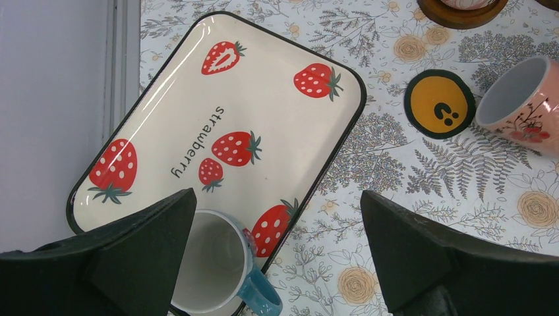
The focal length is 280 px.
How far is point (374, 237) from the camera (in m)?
0.126
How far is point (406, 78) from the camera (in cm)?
36.0
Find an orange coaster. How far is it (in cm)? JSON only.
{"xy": [439, 101], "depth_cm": 34.7}
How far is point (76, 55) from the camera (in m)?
0.412
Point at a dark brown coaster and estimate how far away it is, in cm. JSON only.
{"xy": [457, 19], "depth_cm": 35.9}
